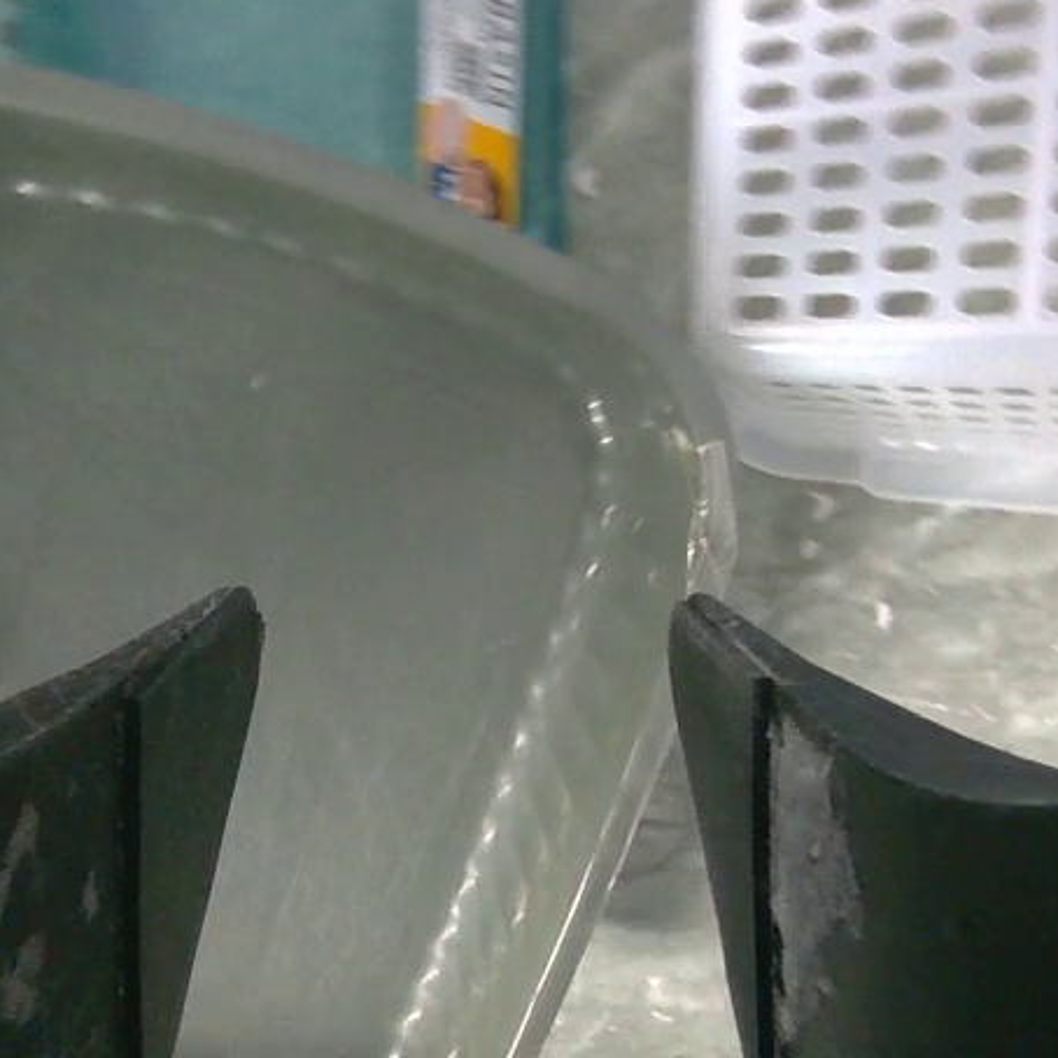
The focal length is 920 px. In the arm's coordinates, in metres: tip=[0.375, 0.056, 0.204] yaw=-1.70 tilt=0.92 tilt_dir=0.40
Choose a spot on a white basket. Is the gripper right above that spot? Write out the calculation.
White basket: pixel (961, 299)
Spot straight below the gripper: (810, 484)
Offset right in the picture ≈ 0.056 m
Offset up in the picture ≈ 0.054 m
Picture right, in the arm's axes = (cos(yaw), sin(yaw)) = (cos(-1.70), sin(-1.70)) = (-0.129, -0.992)
Picture up, in the arm's axes = (-sin(yaw), cos(yaw)) = (0.992, -0.129)
Move = offset right × picture right + offset up × picture up = 0.056 × (-0.129, -0.992) + 0.054 × (0.992, -0.129) = (0.046, -0.063) m
New position = tip + move = (0.375, 0.056) + (0.046, -0.063) = (0.421, -0.007) m
Distance to move = √(0.046² + (-0.063)²) = 0.078 m
Lined up (within 0.02 m)? 0.078 ≥ 0.02, so no
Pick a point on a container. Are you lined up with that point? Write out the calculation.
Container: pixel (96, 357)
Spot straight below the gripper: (810, 484)
Offset right in the picture ≈ -0.153 m
Offset up in the picture ≈ 0.041 m
Picture right, in the arm's axes = (cos(yaw), sin(yaw)) = (cos(-1.70), sin(-1.70)) = (-0.129, -0.992)
Picture up, in the arm's axes = (-sin(yaw), cos(yaw)) = (0.992, -0.129)
Move = offset right × picture right + offset up × picture up = -0.153 × (-0.129, -0.992) + 0.041 × (0.992, -0.129) = (0.060, 0.146) m
New position = tip + move = (0.375, 0.056) + (0.060, 0.146) = (0.435, 0.202) m
Distance to move = √(0.060² + 0.146²) = 0.158 m
Lined up (within 0.02 m)? 0.158 ≥ 0.02, so no
